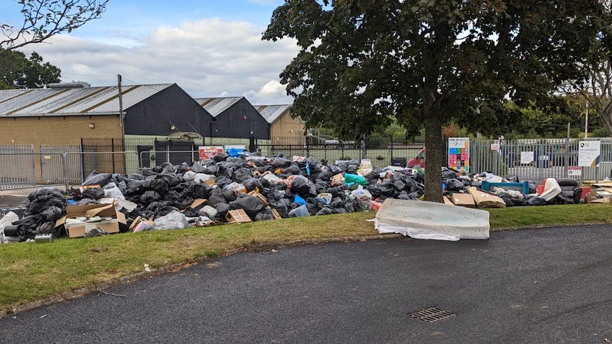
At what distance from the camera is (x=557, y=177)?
67.7 ft

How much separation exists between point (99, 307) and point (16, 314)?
0.80 m

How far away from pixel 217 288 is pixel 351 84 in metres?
5.11

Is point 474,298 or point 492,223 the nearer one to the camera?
point 474,298

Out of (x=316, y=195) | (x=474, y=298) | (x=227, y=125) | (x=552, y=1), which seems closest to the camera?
(x=474, y=298)

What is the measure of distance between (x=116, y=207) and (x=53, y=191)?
1.49 metres

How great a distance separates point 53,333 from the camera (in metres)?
4.75

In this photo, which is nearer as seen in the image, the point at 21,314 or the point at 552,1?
the point at 21,314

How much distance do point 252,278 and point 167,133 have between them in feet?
105

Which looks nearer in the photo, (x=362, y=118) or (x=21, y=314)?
(x=21, y=314)

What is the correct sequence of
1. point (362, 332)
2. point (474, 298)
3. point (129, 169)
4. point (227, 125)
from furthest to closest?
point (227, 125)
point (129, 169)
point (474, 298)
point (362, 332)

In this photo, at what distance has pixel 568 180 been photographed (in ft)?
51.5

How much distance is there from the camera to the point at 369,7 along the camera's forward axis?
840cm

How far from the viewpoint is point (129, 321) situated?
16.6 feet

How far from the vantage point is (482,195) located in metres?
13.9

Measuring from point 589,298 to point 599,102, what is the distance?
1057 cm

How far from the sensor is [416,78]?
10396 mm

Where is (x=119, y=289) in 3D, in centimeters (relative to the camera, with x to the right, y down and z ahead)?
(-228, 143, 621)

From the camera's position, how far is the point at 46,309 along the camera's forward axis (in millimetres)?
5472

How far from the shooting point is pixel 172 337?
462 centimetres

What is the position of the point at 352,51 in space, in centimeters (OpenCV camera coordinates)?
(95, -245, 1027)

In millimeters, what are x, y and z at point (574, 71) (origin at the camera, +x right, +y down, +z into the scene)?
(5680, -2118, 10491)

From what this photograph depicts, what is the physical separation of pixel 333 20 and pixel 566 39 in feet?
15.7
